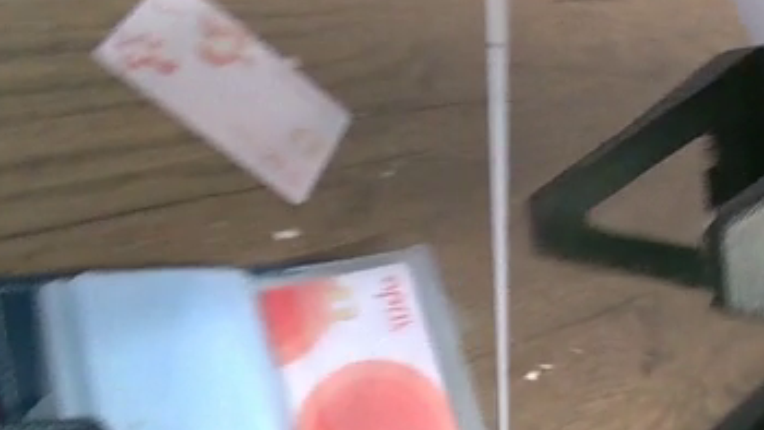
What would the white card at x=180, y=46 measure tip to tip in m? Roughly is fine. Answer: 0.09 m
